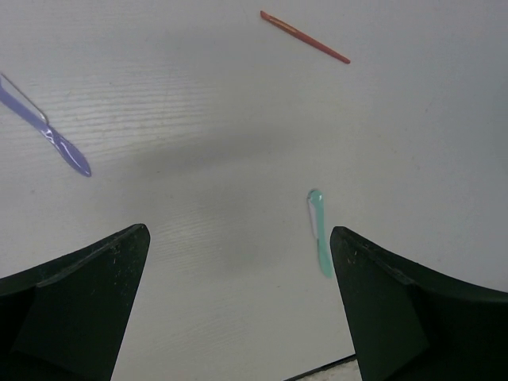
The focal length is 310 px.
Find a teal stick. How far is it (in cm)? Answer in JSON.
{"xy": [319, 233], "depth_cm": 34.3}
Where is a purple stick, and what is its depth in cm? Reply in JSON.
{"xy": [50, 135], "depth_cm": 25.2}
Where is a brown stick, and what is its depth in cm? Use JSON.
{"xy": [303, 37], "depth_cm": 29.8}
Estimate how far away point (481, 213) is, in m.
0.41
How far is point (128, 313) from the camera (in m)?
0.13
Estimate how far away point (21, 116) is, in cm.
24.4
